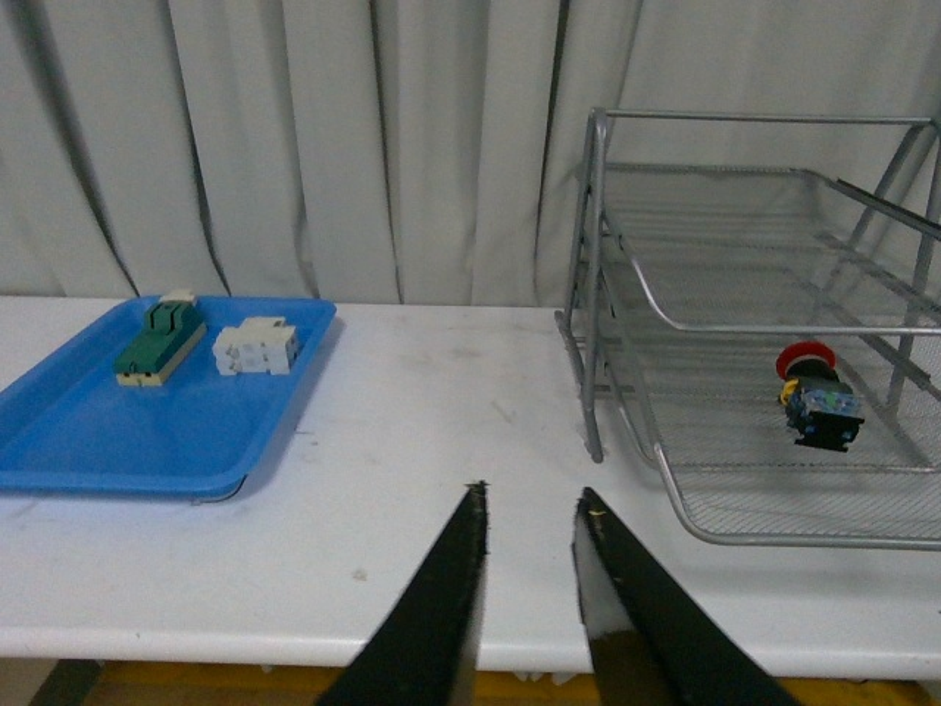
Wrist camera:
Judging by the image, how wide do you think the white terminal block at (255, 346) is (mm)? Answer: Close to 82 mm.
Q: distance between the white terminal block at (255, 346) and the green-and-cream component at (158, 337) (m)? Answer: Just about 0.116 m.
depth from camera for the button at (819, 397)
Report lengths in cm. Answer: The button at (819, 397) sits about 36.4 cm away.
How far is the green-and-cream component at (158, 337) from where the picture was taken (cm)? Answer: It's 61.7 cm away.
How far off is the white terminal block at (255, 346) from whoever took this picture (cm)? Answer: It's about 59.2 cm away.
